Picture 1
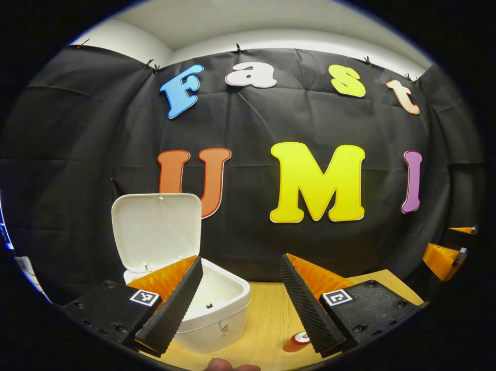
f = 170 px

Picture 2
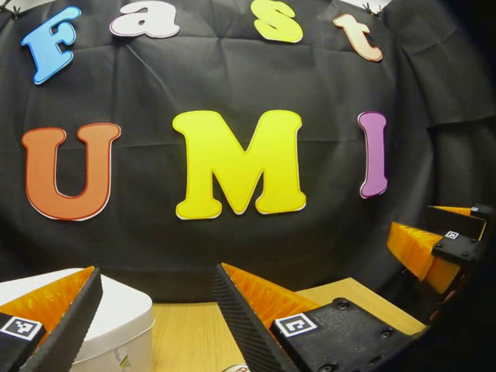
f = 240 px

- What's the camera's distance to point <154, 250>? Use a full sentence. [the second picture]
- By my estimate, point <154, 250> is 53.1 centimetres from the camera.
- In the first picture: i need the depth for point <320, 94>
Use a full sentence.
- Looking through the camera, point <320, 94> is about 53.8 centimetres away.
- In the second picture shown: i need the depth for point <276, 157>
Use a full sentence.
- The camera sees point <276, 157> at a depth of 60.0 centimetres.
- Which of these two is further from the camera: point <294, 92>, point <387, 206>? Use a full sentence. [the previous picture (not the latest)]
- When point <294, 92> and point <387, 206> are compared by camera distance, the farther is point <294, 92>.
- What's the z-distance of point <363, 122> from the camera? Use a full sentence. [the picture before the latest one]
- By my estimate, point <363, 122> is 50.1 centimetres from the camera.
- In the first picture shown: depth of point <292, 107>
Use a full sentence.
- The range from the camera to point <292, 107> is 54.7 centimetres.
